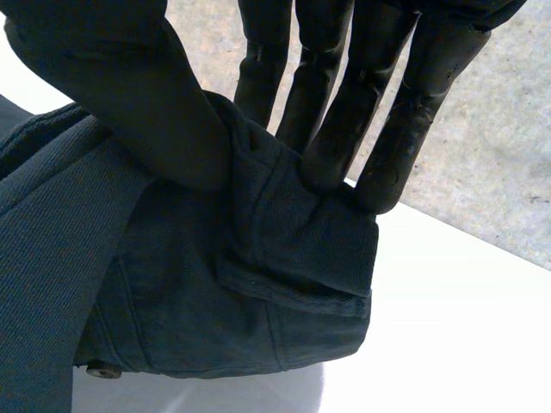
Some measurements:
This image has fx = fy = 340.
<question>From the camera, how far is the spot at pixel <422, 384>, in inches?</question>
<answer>10 in.</answer>
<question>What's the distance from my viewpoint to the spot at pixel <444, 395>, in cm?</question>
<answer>25 cm.</answer>
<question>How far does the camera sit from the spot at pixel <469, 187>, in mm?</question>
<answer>615 mm.</answer>
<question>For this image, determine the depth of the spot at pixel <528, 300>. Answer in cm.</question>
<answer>46 cm.</answer>
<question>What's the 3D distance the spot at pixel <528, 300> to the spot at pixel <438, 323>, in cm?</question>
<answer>22 cm.</answer>
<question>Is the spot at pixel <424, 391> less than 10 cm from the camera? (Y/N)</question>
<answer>N.</answer>
